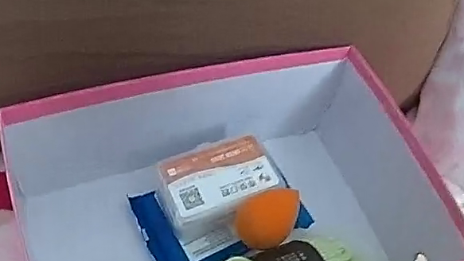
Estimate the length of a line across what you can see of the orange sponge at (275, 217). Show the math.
Actual size ≈ 4.6 cm
Opposite edges: (234, 226), (298, 213)
Size in pixels = sqrt((298 - 234)^2 + (226 - 213)^2) = 65 px
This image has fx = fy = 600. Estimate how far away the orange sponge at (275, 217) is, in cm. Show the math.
Depth = focal length * actual size / size in pixels = 600 * 4.6 / 65 = 42.5 cm
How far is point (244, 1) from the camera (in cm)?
41.9
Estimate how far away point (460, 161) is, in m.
0.506
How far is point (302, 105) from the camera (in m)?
0.502
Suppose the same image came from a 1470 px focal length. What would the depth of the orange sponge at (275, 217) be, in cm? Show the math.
Depth = focal length * actual size / size in pixels = 1470 * 4.6 / 65 = 104.0 cm
